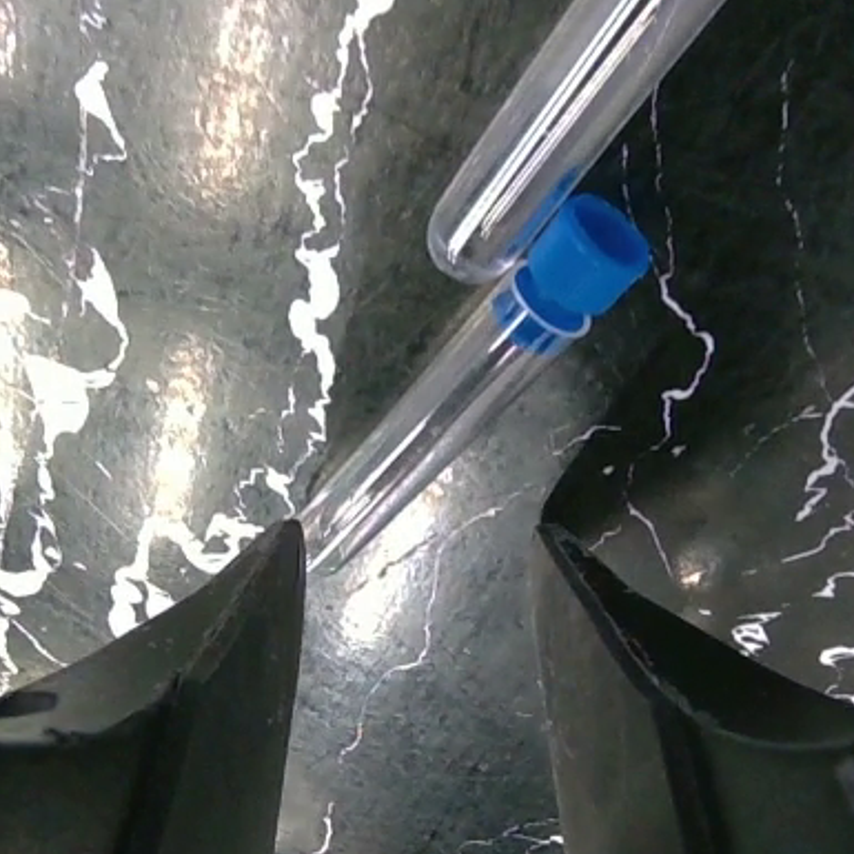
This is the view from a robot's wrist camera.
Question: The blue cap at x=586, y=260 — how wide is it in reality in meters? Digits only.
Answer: 0.016

